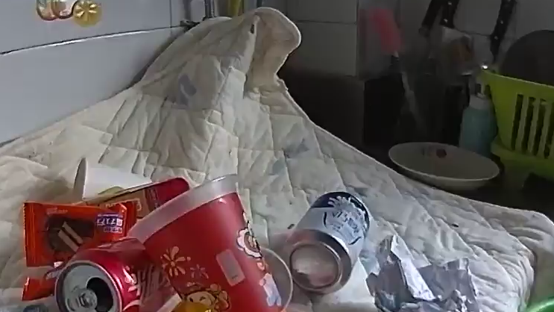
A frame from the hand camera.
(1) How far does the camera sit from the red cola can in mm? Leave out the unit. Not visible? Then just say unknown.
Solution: 299
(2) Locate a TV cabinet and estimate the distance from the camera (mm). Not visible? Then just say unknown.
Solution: unknown
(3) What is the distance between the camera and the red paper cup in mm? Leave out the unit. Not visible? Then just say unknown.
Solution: 302
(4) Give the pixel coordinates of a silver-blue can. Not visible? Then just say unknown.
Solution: (332, 242)
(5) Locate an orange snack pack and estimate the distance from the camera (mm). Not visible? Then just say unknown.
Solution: (67, 231), 413 millimetres
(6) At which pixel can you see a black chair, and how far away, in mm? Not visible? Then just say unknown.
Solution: unknown
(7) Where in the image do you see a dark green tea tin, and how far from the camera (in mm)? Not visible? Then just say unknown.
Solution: unknown
